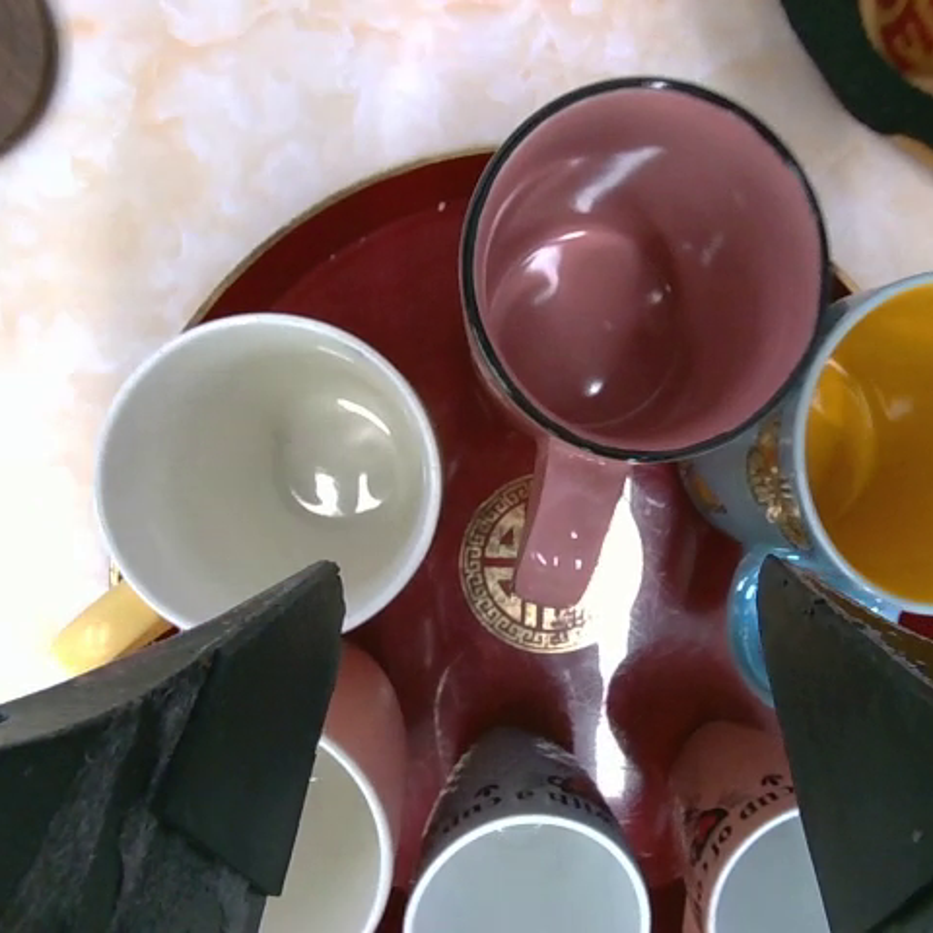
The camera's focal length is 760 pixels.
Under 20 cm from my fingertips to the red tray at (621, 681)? Yes
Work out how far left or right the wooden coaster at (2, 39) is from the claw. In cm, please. Left 19.0 cm
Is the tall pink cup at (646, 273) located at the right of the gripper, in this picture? Yes
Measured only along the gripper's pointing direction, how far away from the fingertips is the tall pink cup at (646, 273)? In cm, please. ~16.1 cm
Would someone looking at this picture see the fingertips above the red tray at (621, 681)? Yes
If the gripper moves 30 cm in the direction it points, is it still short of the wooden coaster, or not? No
